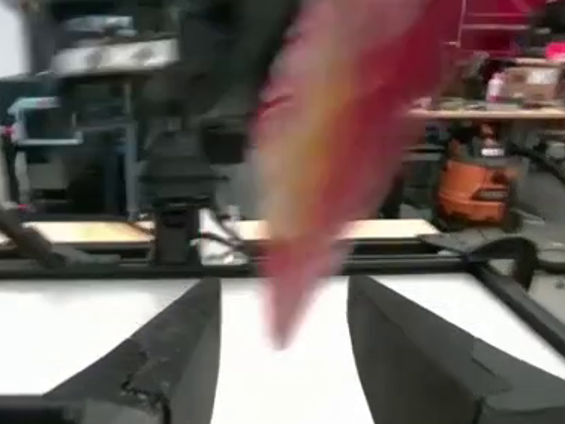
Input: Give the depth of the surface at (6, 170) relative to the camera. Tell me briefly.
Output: About 99.3 inches from the camera.
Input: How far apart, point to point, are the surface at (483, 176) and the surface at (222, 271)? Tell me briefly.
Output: 101.0 inches or so.
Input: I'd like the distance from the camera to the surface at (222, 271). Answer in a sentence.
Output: The surface at (222, 271) sits about 22.1 inches away.
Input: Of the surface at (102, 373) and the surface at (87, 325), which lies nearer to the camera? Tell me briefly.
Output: The surface at (102, 373).
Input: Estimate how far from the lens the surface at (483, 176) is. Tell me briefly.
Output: Close to 111.0 inches.
